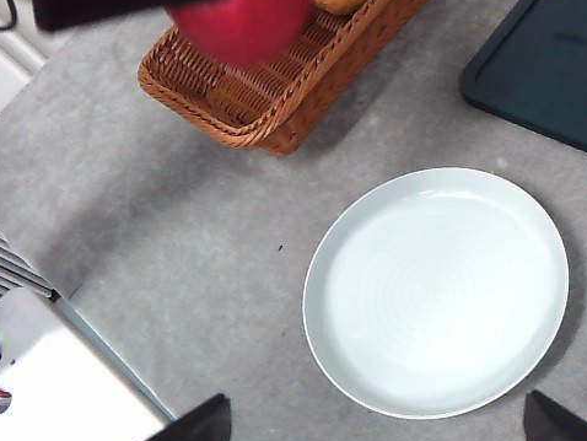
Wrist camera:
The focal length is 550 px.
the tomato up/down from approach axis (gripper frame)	9.2 centimetres up.
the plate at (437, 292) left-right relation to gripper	Right.
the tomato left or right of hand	Left.
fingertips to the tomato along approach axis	17.7 centimetres.
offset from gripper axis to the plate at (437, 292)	4.3 centimetres right, 7.9 centimetres down.
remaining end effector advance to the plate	25.5 centimetres.
